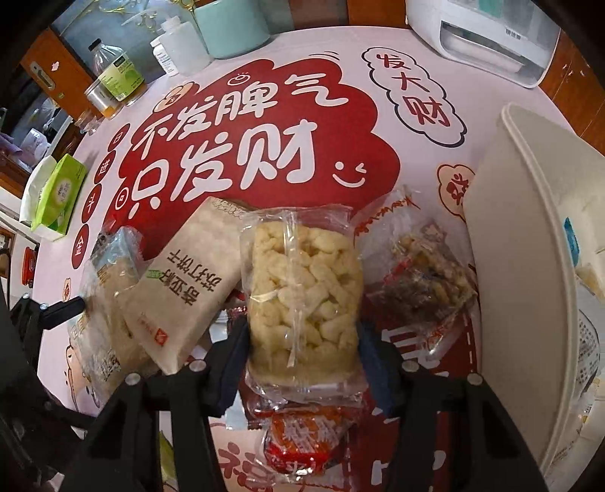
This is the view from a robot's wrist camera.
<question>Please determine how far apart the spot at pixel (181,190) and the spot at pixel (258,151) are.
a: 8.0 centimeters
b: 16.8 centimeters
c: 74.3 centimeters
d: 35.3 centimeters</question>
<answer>a</answer>
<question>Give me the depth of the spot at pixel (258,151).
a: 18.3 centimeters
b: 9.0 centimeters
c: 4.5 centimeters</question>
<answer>a</answer>
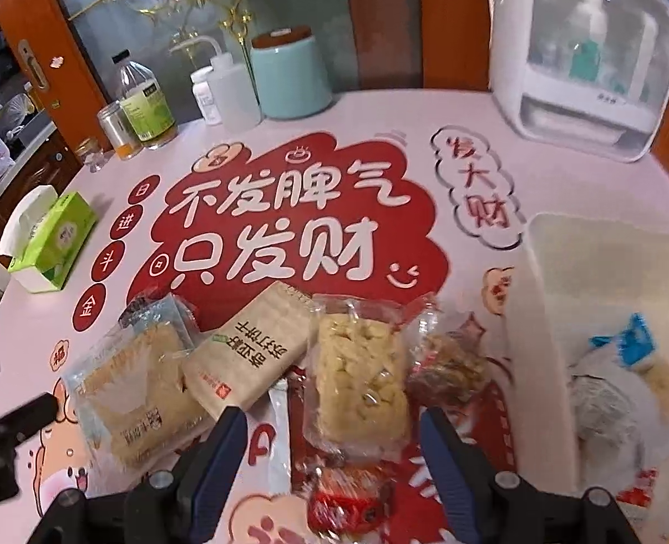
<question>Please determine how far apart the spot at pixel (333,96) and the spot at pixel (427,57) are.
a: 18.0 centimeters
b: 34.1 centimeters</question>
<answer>a</answer>
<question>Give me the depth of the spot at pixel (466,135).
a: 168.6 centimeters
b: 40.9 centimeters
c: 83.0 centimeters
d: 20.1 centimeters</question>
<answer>b</answer>
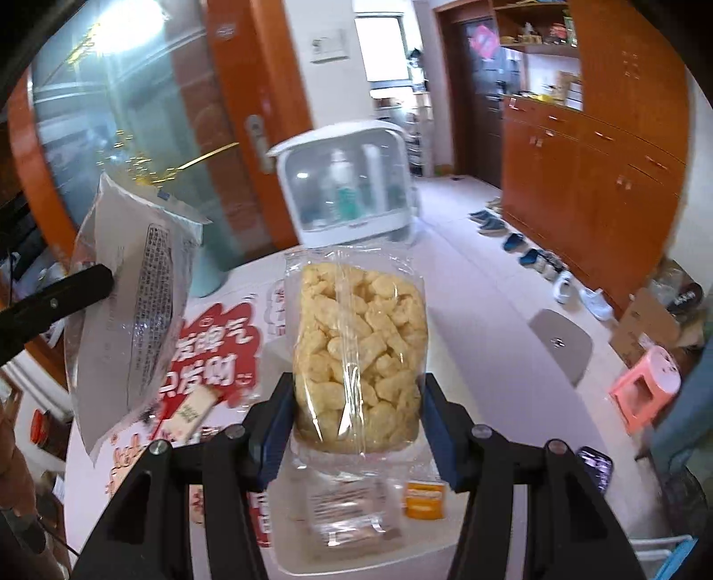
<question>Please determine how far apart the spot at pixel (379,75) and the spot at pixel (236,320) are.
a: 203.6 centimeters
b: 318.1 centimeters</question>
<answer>b</answer>
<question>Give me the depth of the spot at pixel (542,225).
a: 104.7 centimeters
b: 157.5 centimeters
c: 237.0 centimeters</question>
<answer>b</answer>
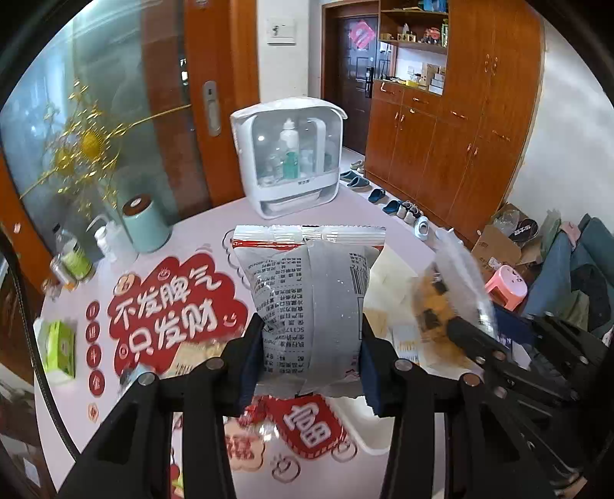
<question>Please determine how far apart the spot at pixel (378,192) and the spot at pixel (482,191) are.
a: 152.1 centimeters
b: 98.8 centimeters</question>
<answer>b</answer>
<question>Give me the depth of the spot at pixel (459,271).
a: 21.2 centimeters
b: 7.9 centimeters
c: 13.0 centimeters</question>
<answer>c</answer>
